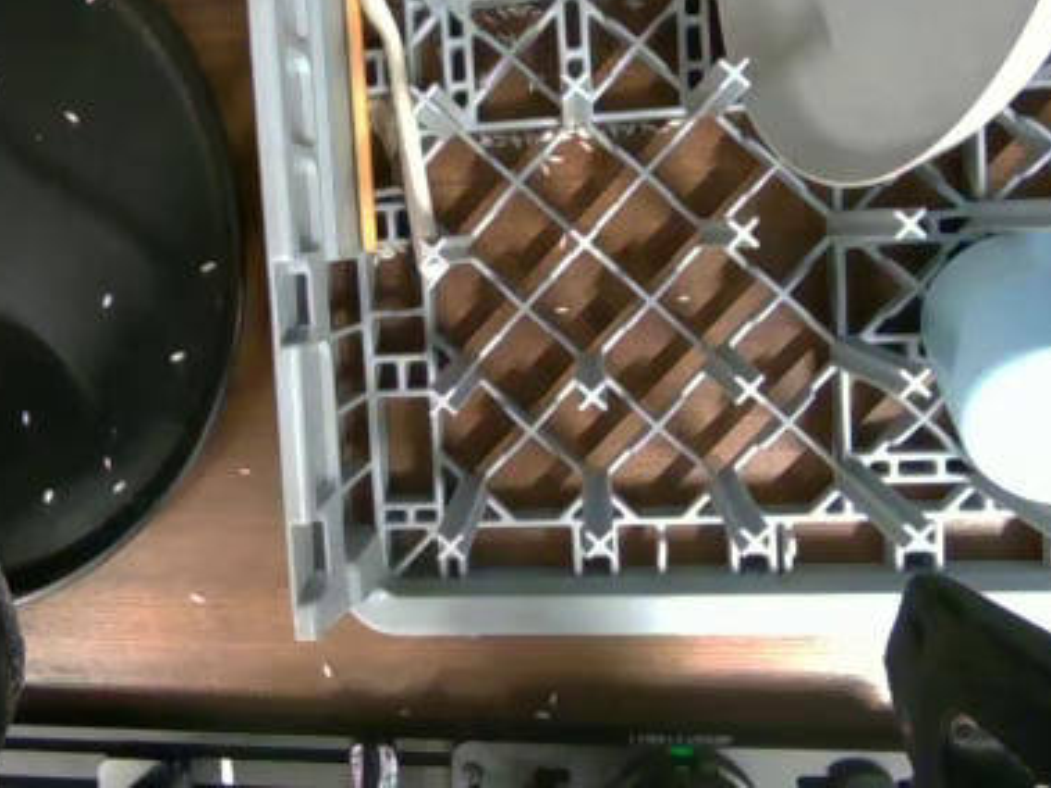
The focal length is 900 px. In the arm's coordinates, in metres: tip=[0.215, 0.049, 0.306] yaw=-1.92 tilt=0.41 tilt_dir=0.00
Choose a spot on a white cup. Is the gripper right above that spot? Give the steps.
White cup: at (1044, 342)
Going straight down, the gripper lands at: (546, 333)
Offset right in the picture ≈ 0.160 m
Offset up in the picture ≈ 0.009 m
Picture right, in the arm's axes = (cos(yaw), sin(yaw)) = (cos(-1.92), sin(-1.92)) = (-0.342, -0.940)
Picture up, in the arm's axes = (-sin(yaw), cos(yaw)) = (0.940, -0.342)
Move = offset right · picture right + offset up · picture up = 0.160 · (-0.342, -0.940) + 0.009 · (0.940, -0.342) = (-0.046, -0.153) m
Target = tip + move = (0.215, 0.049) + (-0.046, -0.153) = (0.169, -0.104) m
Distance to move = √((-0.046)² + (-0.153)²) = 0.160 m
Lined up (within 0.02 m)? 0.160 ≥ 0.02, so no
